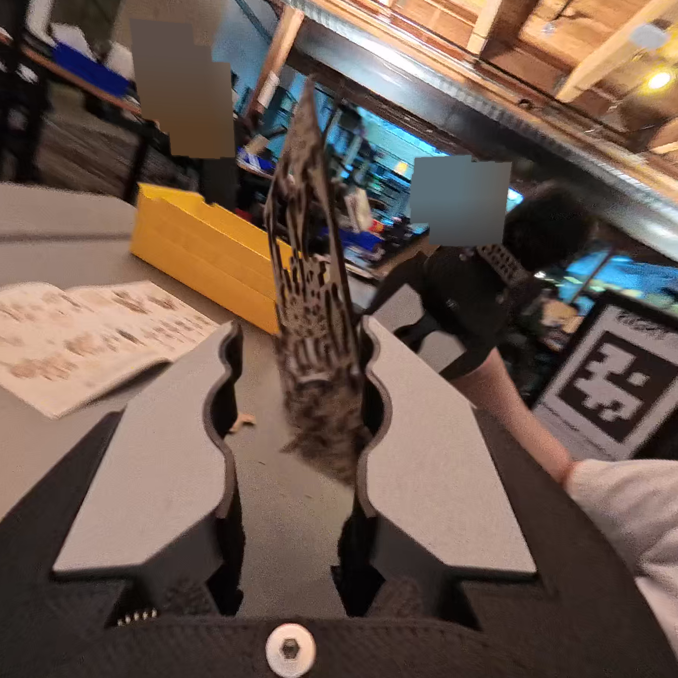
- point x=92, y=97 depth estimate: 2.166m.
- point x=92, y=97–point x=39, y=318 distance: 2.435m.
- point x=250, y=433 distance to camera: 0.389m.
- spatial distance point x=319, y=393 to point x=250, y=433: 0.223m.
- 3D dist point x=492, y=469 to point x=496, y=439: 0.009m.
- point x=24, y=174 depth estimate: 2.195m.
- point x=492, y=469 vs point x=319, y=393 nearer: Point x=492, y=469.
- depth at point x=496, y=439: 0.087m.
